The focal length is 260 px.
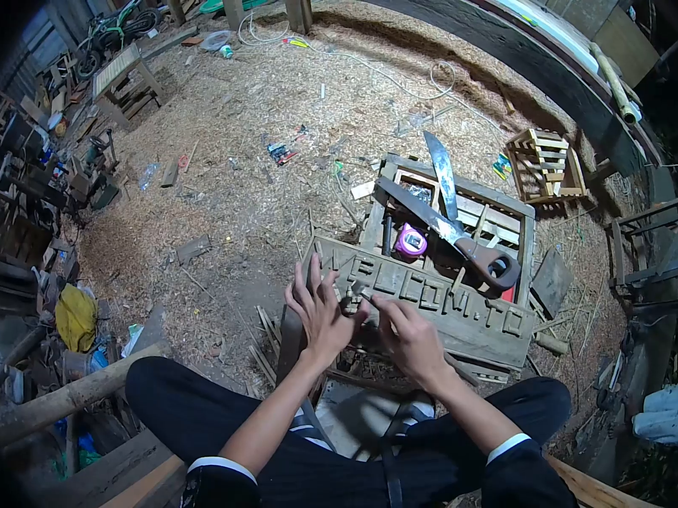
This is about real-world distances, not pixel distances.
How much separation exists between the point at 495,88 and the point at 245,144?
4.006 feet

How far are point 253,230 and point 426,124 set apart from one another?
2.741ft

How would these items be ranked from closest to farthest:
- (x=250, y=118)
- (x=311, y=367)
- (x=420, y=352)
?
(x=420, y=352)
(x=311, y=367)
(x=250, y=118)

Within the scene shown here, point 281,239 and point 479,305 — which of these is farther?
point 281,239

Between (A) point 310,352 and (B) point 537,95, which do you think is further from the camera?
(B) point 537,95

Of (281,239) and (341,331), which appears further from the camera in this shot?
(281,239)

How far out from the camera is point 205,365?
774mm

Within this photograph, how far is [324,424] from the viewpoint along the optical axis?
552mm

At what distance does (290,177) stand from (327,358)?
732 millimetres

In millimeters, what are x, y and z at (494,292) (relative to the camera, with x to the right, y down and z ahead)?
(322, 78, 469)

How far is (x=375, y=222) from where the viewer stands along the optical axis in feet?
1.661

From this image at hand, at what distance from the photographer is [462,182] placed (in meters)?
0.522

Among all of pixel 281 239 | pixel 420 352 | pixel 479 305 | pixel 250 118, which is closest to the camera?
pixel 420 352

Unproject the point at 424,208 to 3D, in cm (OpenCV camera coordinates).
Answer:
(16.6, -9.0, 49.0)

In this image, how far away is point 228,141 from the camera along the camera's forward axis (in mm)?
988

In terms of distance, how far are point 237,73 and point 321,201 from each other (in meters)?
0.962

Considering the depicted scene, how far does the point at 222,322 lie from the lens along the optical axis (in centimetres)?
83.0

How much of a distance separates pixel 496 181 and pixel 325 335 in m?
0.997

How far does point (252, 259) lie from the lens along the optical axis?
88.8 centimetres

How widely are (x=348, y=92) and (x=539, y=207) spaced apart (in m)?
1.040

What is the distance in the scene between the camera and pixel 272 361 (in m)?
0.799

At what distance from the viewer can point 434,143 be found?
0.543 metres

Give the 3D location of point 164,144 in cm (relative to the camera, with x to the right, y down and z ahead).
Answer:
(-87.0, -54.5, 100.3)
